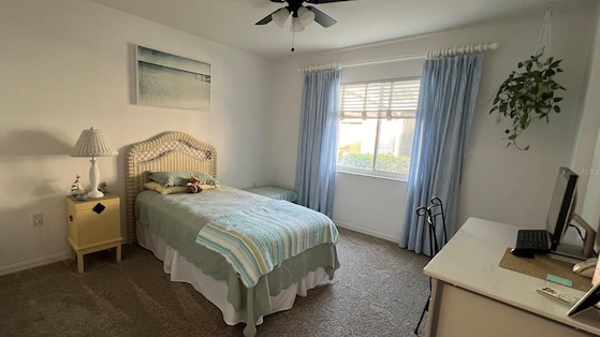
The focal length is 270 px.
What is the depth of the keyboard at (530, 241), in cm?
158.7
